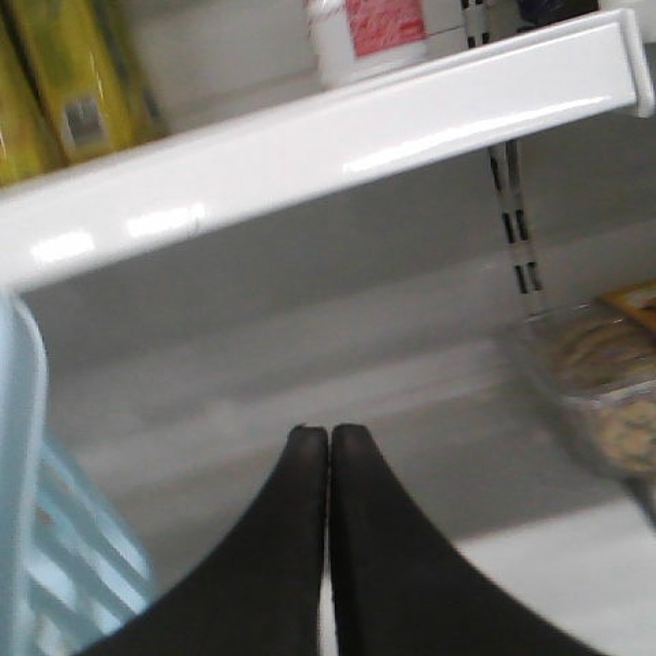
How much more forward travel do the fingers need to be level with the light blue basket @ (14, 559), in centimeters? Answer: 2.4 cm
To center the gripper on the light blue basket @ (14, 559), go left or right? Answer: Left
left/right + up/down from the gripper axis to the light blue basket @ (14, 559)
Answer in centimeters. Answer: Left: 7.4 cm, down: 3.9 cm
